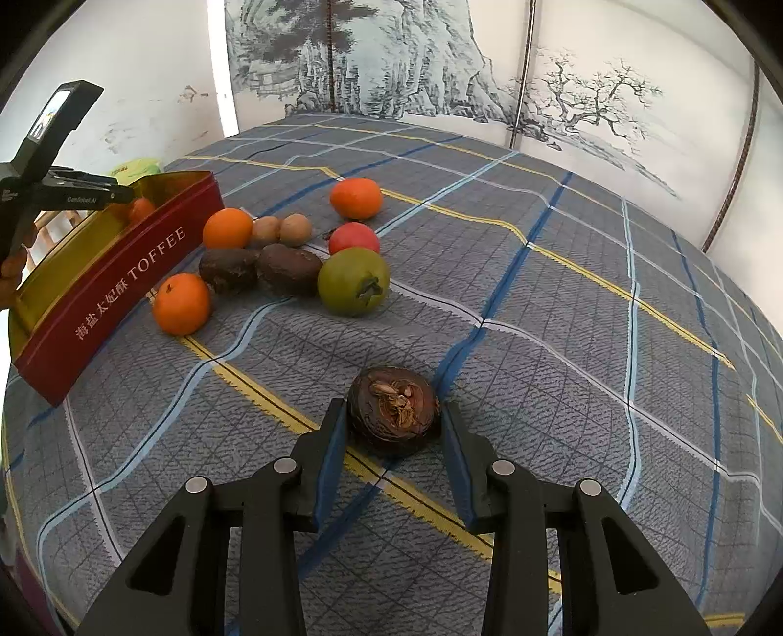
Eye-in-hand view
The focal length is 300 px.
### I'd like to know the width of the dark brown round fruit at <392, 405>. (Unit: cm) Digits only.
3.4

### Which of the red fruit at <352, 235> and the dark brown round fruit at <392, 405> is the camera farther from?
red fruit

